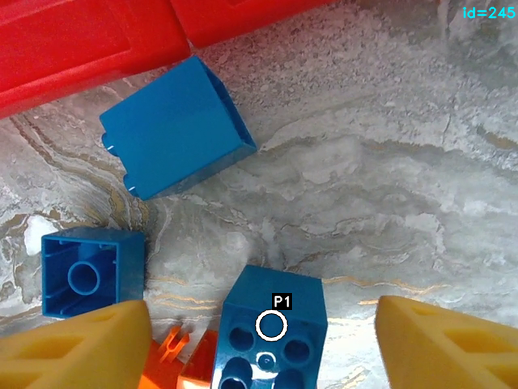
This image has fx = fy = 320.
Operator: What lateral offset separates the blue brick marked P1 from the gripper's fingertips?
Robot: right 2 millimeters
